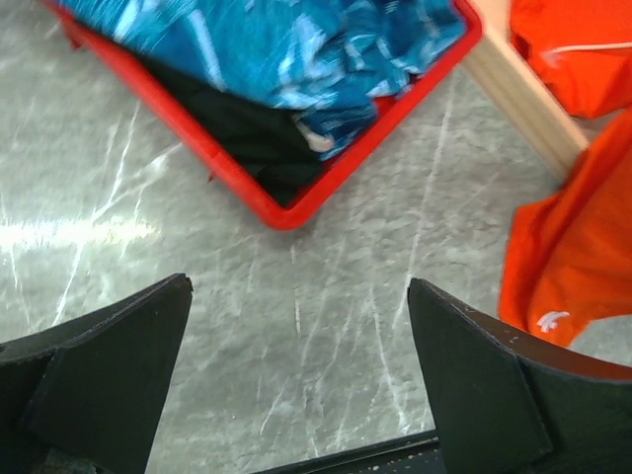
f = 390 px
Q1. What's the distance from my viewpoint to point (569, 292)? Write numbers in words.
A1. Three hundred sixty-nine millimetres.

Q2. How far is the red bin seen at (284, 213) from me, looking through this camera? Write numbers in words.
A2. Two hundred seventy-two millimetres.

Q3. Tell me the distance between the camera and point (246, 346). Write numbers in words.
A3. Three hundred thirty-one millimetres.

Q4. How far back is point (243, 386) relative to point (119, 306), as seen by the camera? Write numbers in words.
A4. Two hundred nineteen millimetres.

Q5. Please tell me whether point (503, 428) or point (93, 148) is farther from the camera.
A5. Point (93, 148).

